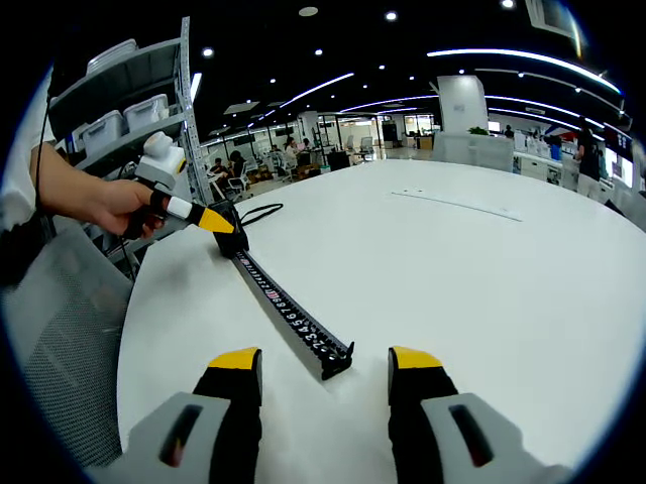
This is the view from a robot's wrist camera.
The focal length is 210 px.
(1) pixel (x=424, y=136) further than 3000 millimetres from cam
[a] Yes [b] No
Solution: a
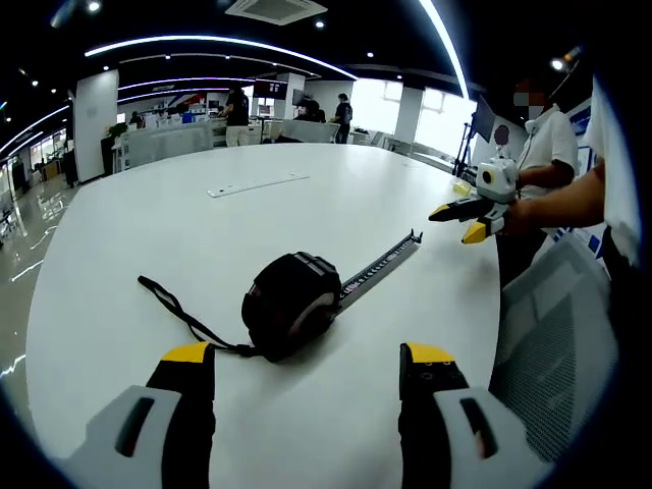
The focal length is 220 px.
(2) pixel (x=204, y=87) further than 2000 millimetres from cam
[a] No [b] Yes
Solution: b
